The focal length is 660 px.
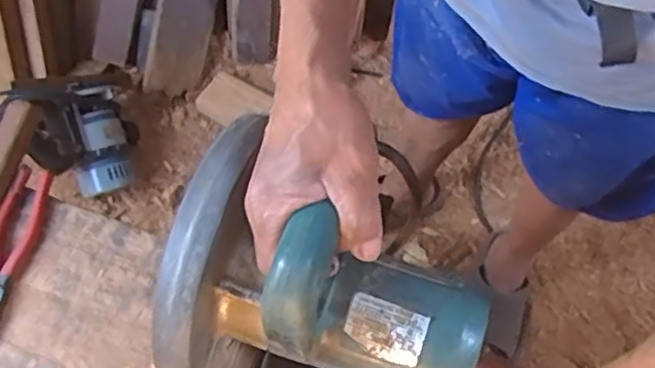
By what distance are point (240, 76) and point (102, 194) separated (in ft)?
1.288

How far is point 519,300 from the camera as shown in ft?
3.938

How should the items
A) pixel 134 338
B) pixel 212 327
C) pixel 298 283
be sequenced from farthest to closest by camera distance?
1. pixel 134 338
2. pixel 212 327
3. pixel 298 283

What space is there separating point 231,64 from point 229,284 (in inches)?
40.56

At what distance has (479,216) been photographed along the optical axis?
128.7 cm

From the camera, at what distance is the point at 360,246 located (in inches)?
15.70

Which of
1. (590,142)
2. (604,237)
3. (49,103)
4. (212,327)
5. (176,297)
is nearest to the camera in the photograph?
(176,297)

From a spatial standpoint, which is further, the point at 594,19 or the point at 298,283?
the point at 594,19

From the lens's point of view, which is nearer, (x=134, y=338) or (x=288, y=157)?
(x=288, y=157)

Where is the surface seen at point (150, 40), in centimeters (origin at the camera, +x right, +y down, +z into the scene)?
(-36.3, -29.2, 131.6)

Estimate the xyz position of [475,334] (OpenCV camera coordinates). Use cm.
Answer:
(9.7, 9.9, 44.2)

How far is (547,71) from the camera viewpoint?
1.951 ft

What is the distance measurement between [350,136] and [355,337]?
143 mm

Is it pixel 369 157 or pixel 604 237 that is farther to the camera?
pixel 604 237

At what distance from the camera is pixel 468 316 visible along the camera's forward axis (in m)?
0.445

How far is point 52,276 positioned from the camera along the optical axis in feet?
2.041

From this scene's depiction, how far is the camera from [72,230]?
2.100 ft

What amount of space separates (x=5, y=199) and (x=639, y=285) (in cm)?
106.7

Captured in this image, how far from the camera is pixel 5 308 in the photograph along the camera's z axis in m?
0.609

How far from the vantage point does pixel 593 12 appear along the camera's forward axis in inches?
19.51

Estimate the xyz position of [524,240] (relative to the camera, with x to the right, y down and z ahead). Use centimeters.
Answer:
(31.4, 9.0, 106.8)

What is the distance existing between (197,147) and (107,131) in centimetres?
19.5

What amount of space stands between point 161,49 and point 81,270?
0.792 metres
